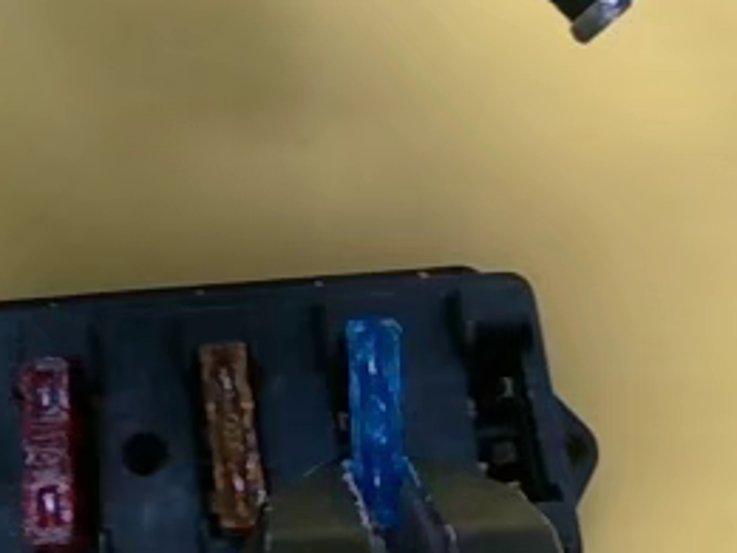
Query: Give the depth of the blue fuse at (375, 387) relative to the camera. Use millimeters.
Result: 101 mm.
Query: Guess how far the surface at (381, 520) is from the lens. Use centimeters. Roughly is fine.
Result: 9 cm.
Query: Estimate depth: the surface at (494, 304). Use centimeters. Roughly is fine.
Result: 13 cm.
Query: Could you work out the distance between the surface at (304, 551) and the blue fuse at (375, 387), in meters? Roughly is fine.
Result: 0.03 m.
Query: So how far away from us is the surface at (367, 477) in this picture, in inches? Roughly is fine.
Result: 4 in.
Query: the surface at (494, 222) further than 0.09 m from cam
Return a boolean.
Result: True
